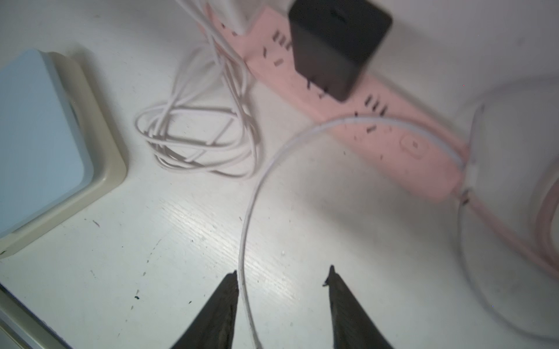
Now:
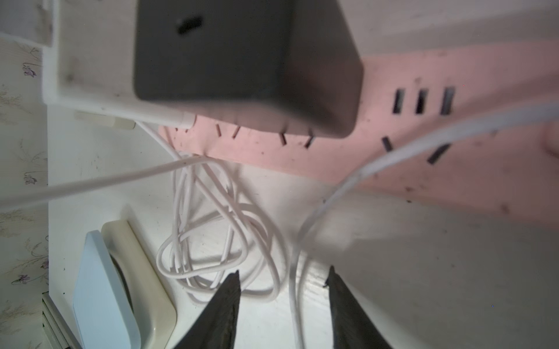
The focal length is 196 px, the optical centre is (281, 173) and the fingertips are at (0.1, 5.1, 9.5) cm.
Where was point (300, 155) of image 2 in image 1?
[315, 100]
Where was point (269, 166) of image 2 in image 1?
[291, 96]
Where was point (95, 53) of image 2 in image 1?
out of view
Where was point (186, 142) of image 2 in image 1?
[230, 42]
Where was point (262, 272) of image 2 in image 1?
[240, 162]
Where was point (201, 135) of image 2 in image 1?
[247, 46]
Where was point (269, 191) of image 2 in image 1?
[269, 114]
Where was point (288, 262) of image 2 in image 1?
[262, 162]
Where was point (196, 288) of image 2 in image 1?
[167, 156]
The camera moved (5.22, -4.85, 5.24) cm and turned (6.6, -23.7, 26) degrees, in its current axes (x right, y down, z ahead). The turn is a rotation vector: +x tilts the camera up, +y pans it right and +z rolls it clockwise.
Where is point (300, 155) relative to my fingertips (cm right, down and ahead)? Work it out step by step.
Same point in image 1: (315, 100)
Lens distortion: small
Without the rotation = (315, 100) rotated by (-6.6, 23.7, -26) degrees = (367, 89)
Shift in x = 367 - 300 = 67 px
Pixels from centre = 367 - 281 = 86 px
Depth = (focal length * move right - pixels from centre * move ahead) / shift = (196 * 5.22 - 86 * 5.24) / 67 = (1023.12 - 450.64) / 67 = 572.48 / 67 = 8.5 cm
Right of the camera = (x - centre x) * depth / focal length = (300 - 281) * 8.5 / 196 = 0.8 cm
Down from the camera = (y - centre y) * depth / focal length = (155 - 173) * 8.5 / 196 = -0.8 cm
From the fingertips = (right, down, depth) - fingertips = (0.8, -0.8, 8.5) - (0.1, 5.1, 9.5) = (0.7, -5.9, -1.0) cm
If I closed now, would that point be between the fingertips? no
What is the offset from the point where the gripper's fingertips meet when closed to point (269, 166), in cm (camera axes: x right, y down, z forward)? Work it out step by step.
Same point in image 1: (291, 96)
Lens distortion: small
Without the rotation = (291, 96) rotated by (-6.6, 23.7, -26) degrees = (341, 101)
Shift in x = 341 - 269 = 72 px
Pixels from centre = 341 - 281 = 60 px
Depth = (focal length * move right - pixels from centre * move ahead) / shift = (196 * 5.22 - 60 * 5.24) / 72 = (1023.12 - 314.4) / 72 = 708.72 / 72 = 9.8 cm
Right of the camera = (x - centre x) * depth / focal length = (269 - 281) * 9.8 / 196 = -0.6 cm
Down from the camera = (y - centre y) * depth / focal length = (166 - 173) * 9.8 / 196 = -0.4 cm
From the fingertips = (right, down, depth) - fingertips = (-0.6, -0.4, 9.8) - (0.1, 5.1, 9.5) = (-0.7, -5.5, 0.3) cm
If I closed now, would that point be between the fingertips? no
